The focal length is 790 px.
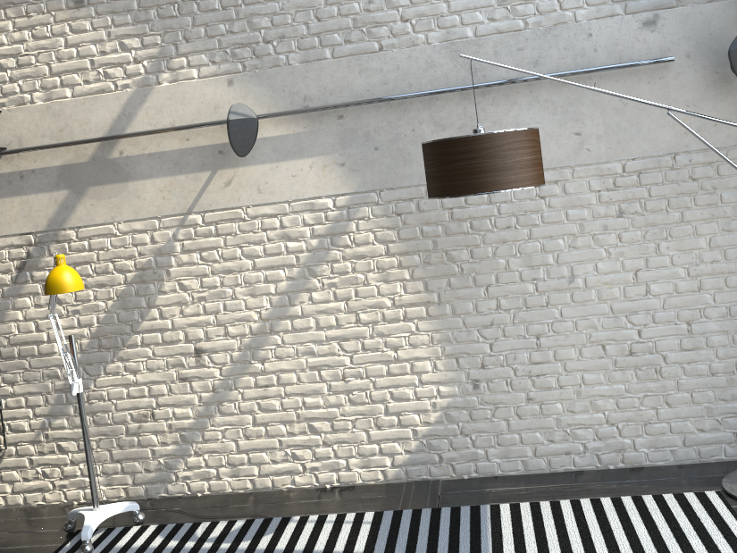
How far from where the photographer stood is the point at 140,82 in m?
4.65

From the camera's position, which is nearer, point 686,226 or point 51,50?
point 686,226

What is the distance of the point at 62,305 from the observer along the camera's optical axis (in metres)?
4.91

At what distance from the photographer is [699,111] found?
426 centimetres

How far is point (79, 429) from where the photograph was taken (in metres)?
5.01

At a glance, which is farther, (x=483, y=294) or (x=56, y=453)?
(x=56, y=453)

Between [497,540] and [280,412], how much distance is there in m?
1.53

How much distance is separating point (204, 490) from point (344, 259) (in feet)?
5.50

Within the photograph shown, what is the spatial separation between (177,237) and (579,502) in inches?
106

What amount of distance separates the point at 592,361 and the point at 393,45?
83.3 inches

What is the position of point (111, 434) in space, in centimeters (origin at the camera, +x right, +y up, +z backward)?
(-160, -98, -498)

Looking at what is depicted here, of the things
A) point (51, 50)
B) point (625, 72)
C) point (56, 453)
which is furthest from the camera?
point (56, 453)

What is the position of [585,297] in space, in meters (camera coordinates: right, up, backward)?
(1.22, -0.12, -4.48)

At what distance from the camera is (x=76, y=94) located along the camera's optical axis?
4.71 meters

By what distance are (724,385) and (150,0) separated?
13.0ft

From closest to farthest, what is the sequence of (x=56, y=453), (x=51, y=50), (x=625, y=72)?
(x=625, y=72) → (x=51, y=50) → (x=56, y=453)

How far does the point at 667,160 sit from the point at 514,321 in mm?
1226

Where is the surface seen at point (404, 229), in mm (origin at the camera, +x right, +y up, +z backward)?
(206, 275, -4569)

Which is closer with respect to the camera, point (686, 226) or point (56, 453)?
point (686, 226)

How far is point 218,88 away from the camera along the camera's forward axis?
4.59m

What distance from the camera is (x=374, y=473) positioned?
15.7 feet

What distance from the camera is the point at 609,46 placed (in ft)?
14.0

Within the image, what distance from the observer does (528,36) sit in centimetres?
432
